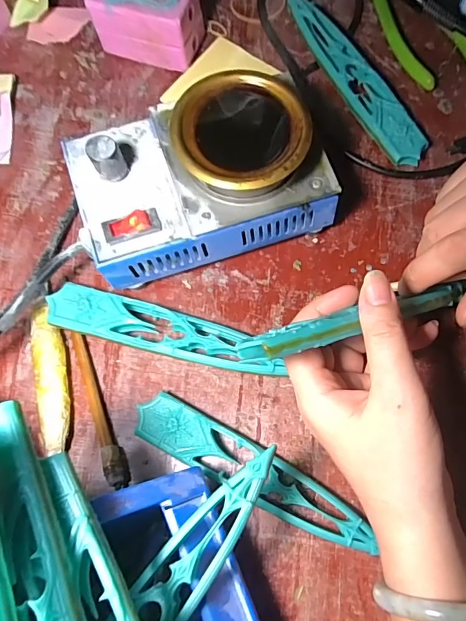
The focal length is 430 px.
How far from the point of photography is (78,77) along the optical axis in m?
0.375

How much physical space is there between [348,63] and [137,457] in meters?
0.319

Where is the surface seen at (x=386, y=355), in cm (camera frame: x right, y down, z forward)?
(7.3, 2.2, 18.7)

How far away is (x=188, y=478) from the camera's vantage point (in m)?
0.214

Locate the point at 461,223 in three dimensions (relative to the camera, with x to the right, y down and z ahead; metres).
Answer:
(0.122, -0.043, 0.217)

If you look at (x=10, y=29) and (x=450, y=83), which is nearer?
(x=450, y=83)

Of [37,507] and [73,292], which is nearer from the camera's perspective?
[37,507]

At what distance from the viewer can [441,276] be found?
0.697 feet

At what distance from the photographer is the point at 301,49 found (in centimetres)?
36.7

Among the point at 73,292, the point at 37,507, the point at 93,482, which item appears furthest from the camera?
the point at 73,292

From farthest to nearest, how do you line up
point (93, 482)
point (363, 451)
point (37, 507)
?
point (93, 482)
point (363, 451)
point (37, 507)

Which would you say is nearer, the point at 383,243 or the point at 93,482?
the point at 93,482

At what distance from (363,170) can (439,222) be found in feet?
0.347

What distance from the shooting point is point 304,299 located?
0.942 ft

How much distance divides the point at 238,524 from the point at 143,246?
0.537 ft

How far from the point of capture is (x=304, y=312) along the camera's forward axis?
0.238 m

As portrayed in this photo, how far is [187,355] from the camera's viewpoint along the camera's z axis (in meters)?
0.266

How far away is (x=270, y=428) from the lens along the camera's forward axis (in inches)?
10.12

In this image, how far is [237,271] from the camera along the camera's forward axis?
300 mm

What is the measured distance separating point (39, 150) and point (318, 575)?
346mm

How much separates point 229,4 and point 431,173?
220 mm

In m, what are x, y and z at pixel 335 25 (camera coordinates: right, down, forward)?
(0.083, -0.209, 0.352)

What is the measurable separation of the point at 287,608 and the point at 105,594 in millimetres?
120
